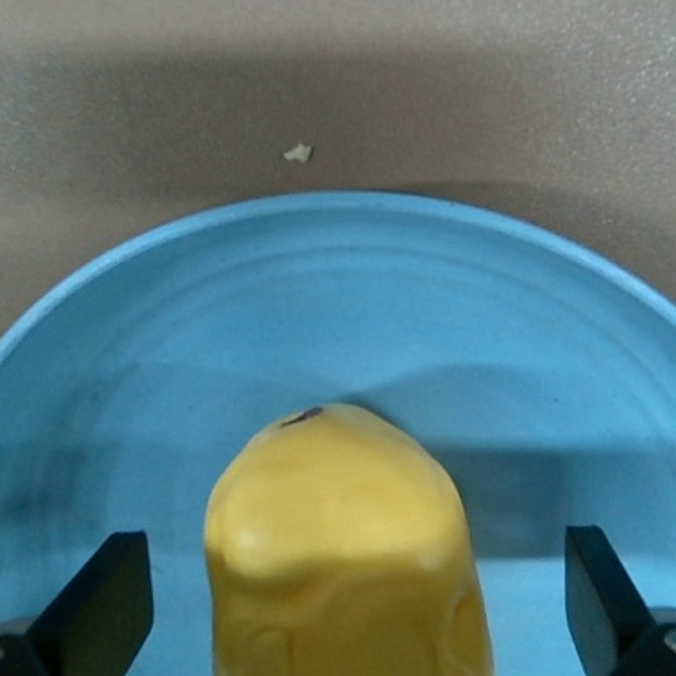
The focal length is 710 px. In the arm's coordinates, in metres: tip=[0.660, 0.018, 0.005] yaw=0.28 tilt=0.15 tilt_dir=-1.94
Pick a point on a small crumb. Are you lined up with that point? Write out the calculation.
Small crumb: at (296, 153)
Where the gripper would land: (359, 543)
Error right in the picture: about -0.013 m
Error up in the picture: about 0.088 m
Picture right, in the arm's axes = (cos(yaw), sin(yaw)) = (cos(0.28), sin(0.28)) = (0.961, 0.276)
Picture up, in the arm's axes = (-sin(yaw), cos(yaw)) = (-0.276, 0.961)
Move = error right * picture right + error up * picture up = -0.013 * (0.961, 0.276) + 0.088 * (-0.276, 0.961) = (-0.037, 0.081) m
Target = tip + move = (0.660, 0.018) + (-0.037, 0.081) = (0.623, 0.099) m
Distance to move = sqrt((-0.037)^2 + 0.081^2) = 0.089 m
Lined up (within 0.02 m)? 0.089 >= 0.02, so no
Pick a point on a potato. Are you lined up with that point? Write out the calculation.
Potato: at (348, 578)
Where the gripper would land: (359, 543)
Error right in the picture: about 0.003 m
Error up in the picture: about 0.013 m (measured parallel to the ground, though from here the point appears below the landing spot)
Picture right, in the arm's axes = (cos(yaw), sin(yaw)) = (cos(0.28), sin(0.28)) = (0.961, 0.276)
Picture up, in the arm's axes = (-sin(yaw), cos(yaw)) = (-0.276, 0.961)
Move = error right * picture right + error up * picture up = 0.003 * (0.961, 0.276) + 0.013 * (-0.276, 0.961) = (-0.001, 0.013) m
Target = tip + move = (0.660, 0.018) + (-0.001, 0.013) = (0.659, 0.031) m
Distance to move = sqrt((-0.001)^2 + 0.013^2) = 0.013 m
Lined up (within 0.02 m)? 0.013 < 0.02, so yes
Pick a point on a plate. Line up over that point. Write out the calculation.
Plate: at (638, 396)
Where the gripper would land: (359, 543)
Error right in the picture: about 0.062 m
Error up in the picture: about 0.035 m
Picture right, in the arm's axes = (cos(yaw), sin(yaw)) = (cos(0.28), sin(0.28)) = (0.961, 0.276)
Picture up, in the arm's axes = (-sin(yaw), cos(yaw)) = (-0.276, 0.961)
Move = error right * picture right + error up * picture up = 0.062 * (0.961, 0.276) + 0.035 * (-0.276, 0.961) = (0.050, 0.051) m
Target = tip + move = (0.660, 0.018) + (0.050, 0.051) = (0.710, 0.069) m
Distance to move = sqrt(0.050^2 + 0.051^2) = 0.071 m
Lined up before moving (within 0.02 m)? 0.071 >= 0.02, so no
